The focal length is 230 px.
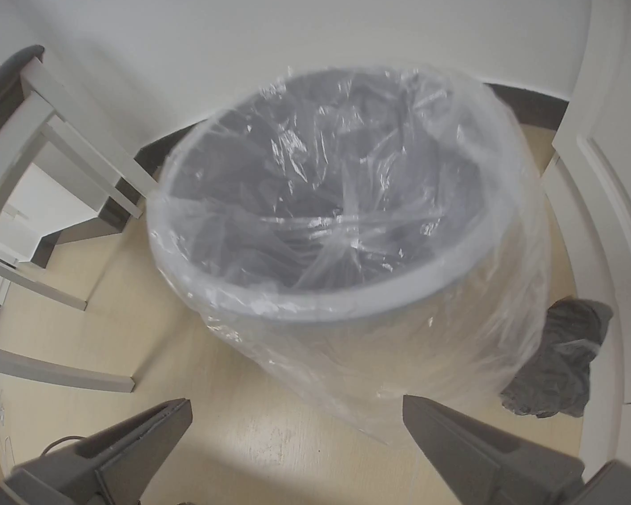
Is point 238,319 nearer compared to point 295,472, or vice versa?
point 238,319

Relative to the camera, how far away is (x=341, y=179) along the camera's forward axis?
0.735 feet

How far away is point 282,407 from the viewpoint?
268 millimetres

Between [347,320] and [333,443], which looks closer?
[347,320]

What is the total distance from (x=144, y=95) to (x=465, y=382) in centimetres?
92.6

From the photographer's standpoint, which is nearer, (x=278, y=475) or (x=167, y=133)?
(x=278, y=475)

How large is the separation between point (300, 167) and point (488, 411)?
36.1 centimetres

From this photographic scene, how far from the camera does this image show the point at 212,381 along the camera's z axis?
0.303m

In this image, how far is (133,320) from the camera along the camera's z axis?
1.327 ft

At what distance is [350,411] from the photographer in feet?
0.819

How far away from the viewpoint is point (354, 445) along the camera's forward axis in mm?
226

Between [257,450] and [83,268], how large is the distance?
853 millimetres

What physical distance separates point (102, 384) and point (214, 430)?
0.760 ft

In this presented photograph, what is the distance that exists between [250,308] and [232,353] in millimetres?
286

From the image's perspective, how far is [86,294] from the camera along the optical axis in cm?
50.6

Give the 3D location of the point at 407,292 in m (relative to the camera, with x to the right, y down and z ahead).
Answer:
(0.031, 0.013, 0.075)

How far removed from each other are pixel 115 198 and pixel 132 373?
0.486 m

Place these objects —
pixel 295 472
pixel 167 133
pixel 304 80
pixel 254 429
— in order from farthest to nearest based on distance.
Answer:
1. pixel 167 133
2. pixel 254 429
3. pixel 295 472
4. pixel 304 80

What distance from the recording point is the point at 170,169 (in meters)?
0.162

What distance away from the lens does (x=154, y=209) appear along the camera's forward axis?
0.140 m

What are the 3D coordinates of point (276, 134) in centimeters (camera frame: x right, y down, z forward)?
(-3.5, -11.2, 20.8)

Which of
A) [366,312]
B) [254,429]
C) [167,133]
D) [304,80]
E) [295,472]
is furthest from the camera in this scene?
[167,133]

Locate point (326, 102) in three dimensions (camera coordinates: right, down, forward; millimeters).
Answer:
(12, -136, 193)
